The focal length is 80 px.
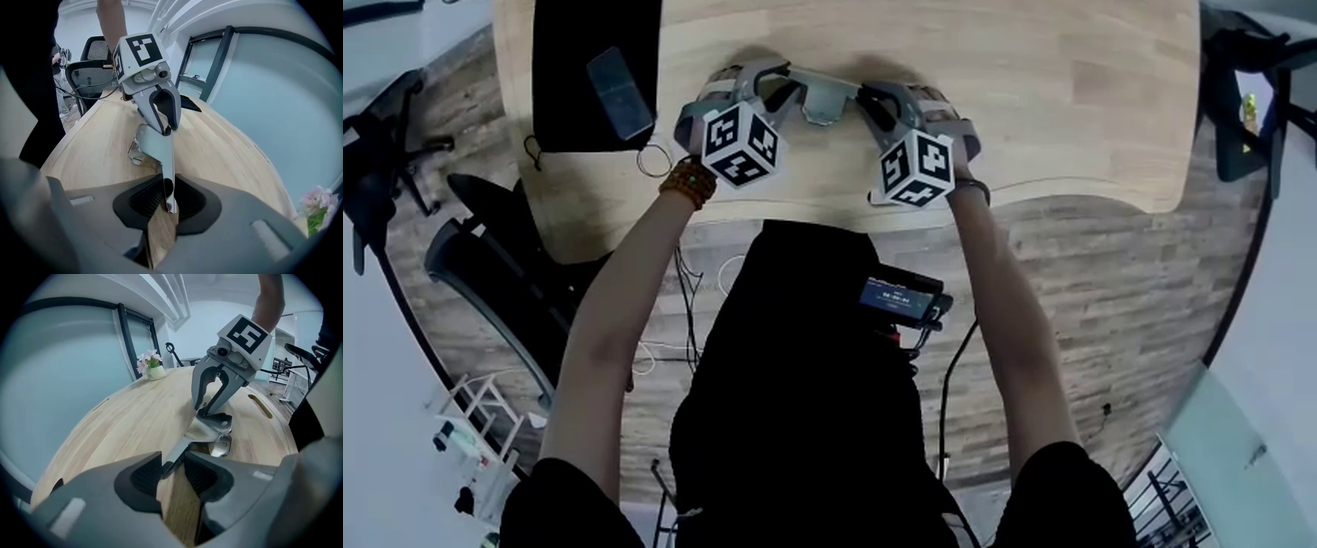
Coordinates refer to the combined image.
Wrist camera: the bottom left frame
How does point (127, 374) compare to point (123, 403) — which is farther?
point (127, 374)

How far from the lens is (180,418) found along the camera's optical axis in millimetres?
177

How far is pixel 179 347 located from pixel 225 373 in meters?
2.50

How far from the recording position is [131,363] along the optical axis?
0.92 m

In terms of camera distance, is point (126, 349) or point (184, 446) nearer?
point (184, 446)

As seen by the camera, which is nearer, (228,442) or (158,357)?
(228,442)

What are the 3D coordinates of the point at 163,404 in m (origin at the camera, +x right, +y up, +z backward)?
(-0.024, 0.020, -0.232)

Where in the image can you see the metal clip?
(206,430)

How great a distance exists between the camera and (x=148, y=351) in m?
0.37

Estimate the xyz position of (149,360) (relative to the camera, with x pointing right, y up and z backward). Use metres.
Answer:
(-0.123, 0.275, -0.388)

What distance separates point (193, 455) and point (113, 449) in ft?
0.50

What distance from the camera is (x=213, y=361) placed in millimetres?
132

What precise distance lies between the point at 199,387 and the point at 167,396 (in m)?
0.14

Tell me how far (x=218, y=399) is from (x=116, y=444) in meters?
0.22

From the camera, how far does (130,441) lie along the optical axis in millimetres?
146

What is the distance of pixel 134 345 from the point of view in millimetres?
933

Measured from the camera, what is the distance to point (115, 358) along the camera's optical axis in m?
0.72

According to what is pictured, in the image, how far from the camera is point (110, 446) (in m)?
0.14
